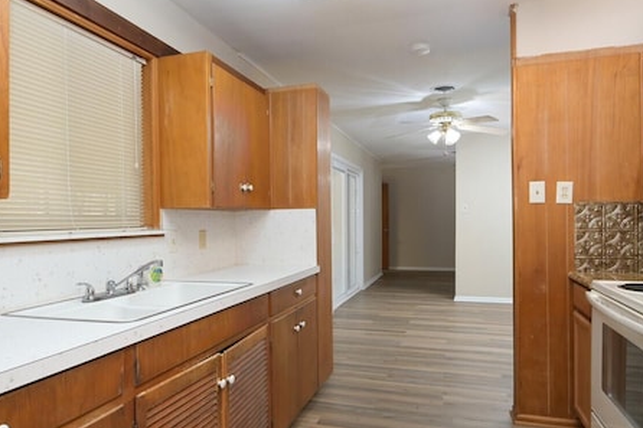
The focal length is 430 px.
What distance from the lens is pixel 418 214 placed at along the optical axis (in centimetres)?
938

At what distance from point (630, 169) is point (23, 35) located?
292cm

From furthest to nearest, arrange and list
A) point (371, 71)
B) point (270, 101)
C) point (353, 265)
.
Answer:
point (353, 265), point (371, 71), point (270, 101)

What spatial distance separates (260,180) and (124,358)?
5.33 ft

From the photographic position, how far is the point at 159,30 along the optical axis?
226cm

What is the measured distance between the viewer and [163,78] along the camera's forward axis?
7.27 feet

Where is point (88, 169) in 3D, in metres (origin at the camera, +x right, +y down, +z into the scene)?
(-1.03, -0.20, 1.87)

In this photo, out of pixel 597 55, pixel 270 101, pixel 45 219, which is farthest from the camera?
pixel 270 101

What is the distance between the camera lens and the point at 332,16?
2538 millimetres

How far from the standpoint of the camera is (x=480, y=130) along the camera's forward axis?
4.34m

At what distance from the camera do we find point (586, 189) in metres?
2.40

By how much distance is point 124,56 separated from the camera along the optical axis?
2064 millimetres

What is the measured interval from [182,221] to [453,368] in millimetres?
2389

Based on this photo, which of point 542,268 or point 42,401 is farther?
point 542,268

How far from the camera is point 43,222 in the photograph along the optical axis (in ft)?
5.43

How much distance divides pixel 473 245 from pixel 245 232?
387 centimetres

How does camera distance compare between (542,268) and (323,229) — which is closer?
(542,268)

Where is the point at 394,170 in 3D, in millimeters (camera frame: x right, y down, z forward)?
(1620, -972, 9526)

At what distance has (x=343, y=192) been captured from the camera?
6.22 meters

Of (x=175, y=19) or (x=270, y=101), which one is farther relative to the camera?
(x=270, y=101)

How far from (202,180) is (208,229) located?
61cm

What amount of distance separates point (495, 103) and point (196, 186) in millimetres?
3497

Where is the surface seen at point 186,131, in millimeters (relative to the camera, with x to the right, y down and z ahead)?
(-695, -425, 2176)
